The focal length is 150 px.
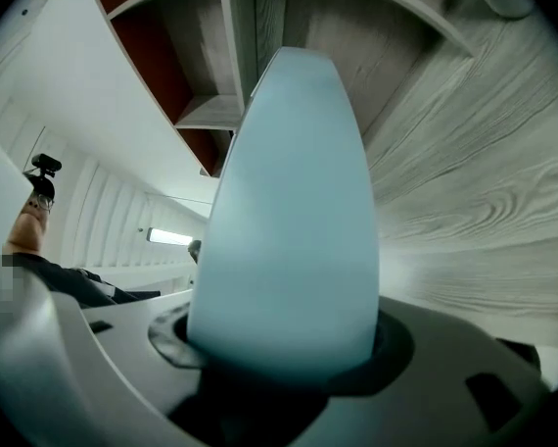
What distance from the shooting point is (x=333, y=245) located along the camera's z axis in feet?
0.224

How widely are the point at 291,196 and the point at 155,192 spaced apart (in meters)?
2.273

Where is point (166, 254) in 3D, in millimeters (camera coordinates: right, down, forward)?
(-2049, 594, 2298)

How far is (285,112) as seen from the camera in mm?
90

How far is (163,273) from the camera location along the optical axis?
85.80 inches

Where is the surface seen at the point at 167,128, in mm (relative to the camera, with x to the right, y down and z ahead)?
(-502, -422, 492)

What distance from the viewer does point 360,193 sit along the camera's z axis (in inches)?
3.02

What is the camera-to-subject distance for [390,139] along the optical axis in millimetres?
342

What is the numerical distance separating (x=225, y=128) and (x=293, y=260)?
37.8cm

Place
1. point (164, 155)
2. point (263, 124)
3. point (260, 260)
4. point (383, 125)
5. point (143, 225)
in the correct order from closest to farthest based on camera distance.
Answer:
point (260, 260) < point (263, 124) < point (383, 125) < point (164, 155) < point (143, 225)

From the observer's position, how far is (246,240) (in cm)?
6.7

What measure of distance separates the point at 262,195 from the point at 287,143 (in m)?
0.038

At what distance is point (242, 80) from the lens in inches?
7.43

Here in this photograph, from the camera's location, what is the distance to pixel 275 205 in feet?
0.235

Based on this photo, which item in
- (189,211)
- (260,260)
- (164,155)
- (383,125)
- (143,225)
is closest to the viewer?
(260,260)

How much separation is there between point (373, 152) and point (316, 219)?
51.9 cm

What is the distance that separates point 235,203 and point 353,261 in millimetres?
65

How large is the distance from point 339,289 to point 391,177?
46.8cm

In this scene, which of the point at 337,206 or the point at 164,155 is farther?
the point at 164,155

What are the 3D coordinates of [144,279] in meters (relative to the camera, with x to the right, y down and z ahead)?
(-2.072, 0.911, 1.735)

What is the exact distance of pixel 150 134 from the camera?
1.730 feet

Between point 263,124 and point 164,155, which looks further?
point 164,155
